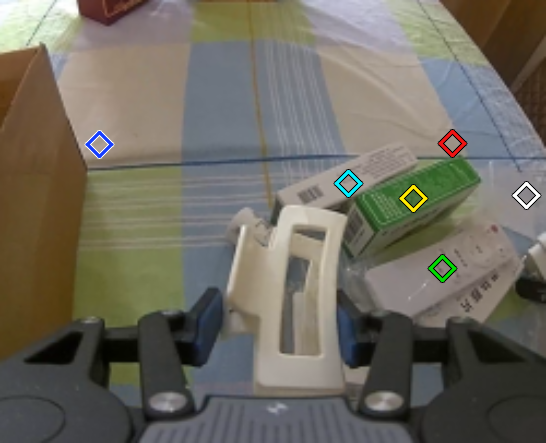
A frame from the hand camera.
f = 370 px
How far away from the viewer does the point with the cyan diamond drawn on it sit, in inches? Around 10.3 inches.
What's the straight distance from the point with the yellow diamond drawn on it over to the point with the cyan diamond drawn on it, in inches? About 1.9 inches apart.
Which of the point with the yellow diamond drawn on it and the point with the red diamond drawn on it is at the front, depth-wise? Closer: the point with the yellow diamond drawn on it
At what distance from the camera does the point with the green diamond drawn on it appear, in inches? About 9.1 inches.
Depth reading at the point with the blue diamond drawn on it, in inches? It's roughly 11.4 inches from the lens.
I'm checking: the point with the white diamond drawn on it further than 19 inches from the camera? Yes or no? No.
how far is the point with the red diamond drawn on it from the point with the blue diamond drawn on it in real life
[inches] About 13.7 inches.
